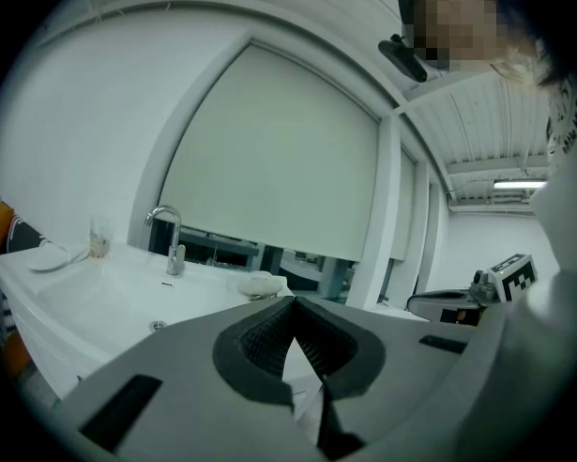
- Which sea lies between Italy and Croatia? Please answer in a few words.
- The Adriatic Sea
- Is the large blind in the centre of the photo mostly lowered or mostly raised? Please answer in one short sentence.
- The large blind is mostly lowered.
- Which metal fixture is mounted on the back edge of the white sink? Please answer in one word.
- Faucet
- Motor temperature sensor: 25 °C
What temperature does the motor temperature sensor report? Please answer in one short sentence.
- The motor temperature sensor reports 25 °C.
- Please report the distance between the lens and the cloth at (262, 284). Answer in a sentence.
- I'd estimate 535 millimeters.
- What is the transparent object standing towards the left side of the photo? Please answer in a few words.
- A drinking glass
